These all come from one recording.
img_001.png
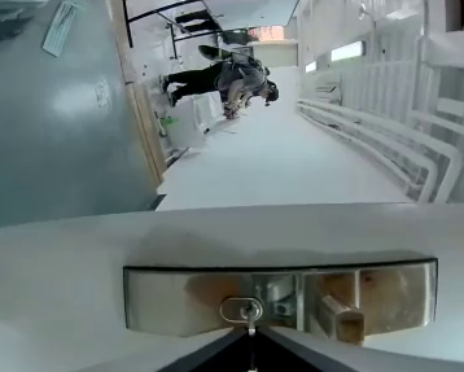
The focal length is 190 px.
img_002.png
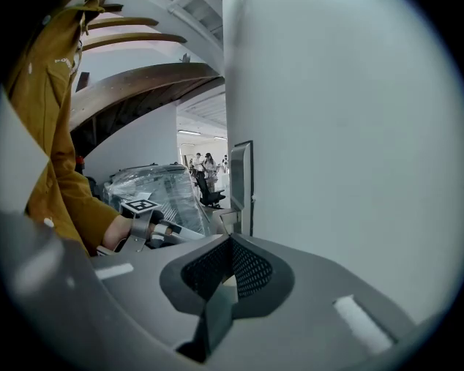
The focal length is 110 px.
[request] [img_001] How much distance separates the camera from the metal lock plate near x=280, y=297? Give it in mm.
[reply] 132 mm
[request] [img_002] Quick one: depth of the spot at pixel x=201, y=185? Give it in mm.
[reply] 2686 mm
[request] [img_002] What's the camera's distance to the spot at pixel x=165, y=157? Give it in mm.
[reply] 2016 mm
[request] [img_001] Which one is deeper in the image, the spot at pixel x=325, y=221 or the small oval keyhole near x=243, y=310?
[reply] the spot at pixel x=325, y=221
